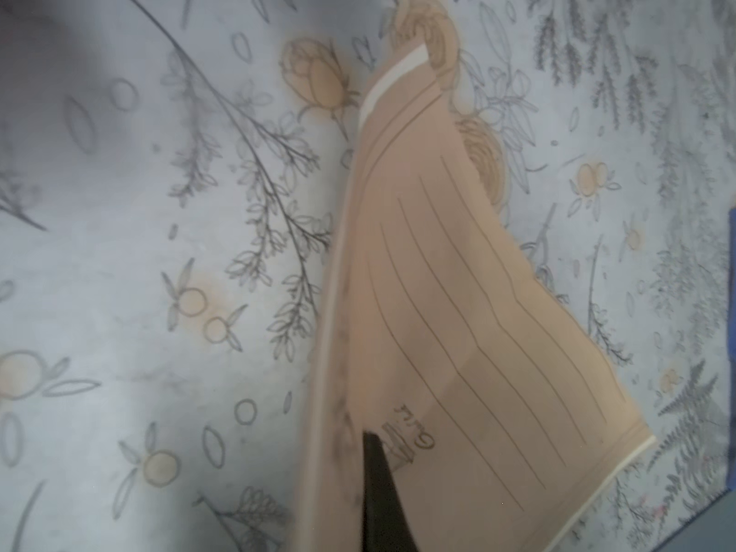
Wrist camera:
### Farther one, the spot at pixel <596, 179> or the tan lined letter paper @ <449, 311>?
The spot at pixel <596, 179>.

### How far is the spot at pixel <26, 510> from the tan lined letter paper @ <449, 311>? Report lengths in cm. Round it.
12 centimeters.

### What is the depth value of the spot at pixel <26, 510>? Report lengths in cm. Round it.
7 centimeters.

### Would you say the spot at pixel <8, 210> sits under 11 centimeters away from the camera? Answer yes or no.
Yes.

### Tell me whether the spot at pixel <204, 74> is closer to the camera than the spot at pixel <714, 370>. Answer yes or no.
Yes.

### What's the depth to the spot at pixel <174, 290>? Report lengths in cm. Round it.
8 centimeters.

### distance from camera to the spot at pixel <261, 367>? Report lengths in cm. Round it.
9 centimeters.

